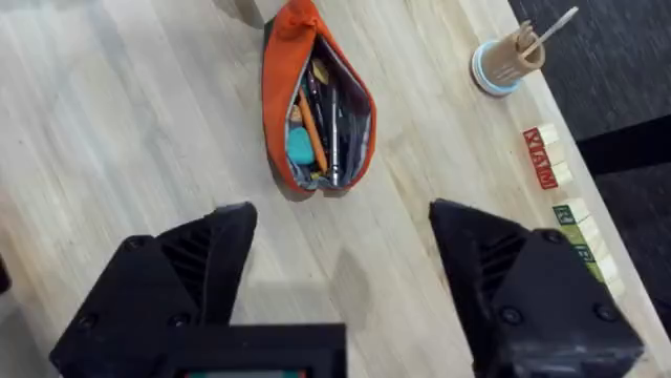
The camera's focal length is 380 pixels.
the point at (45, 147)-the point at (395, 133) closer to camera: point at (45, 147)
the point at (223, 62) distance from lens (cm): 45.6
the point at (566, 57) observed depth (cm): 181.3
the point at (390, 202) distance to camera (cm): 49.3
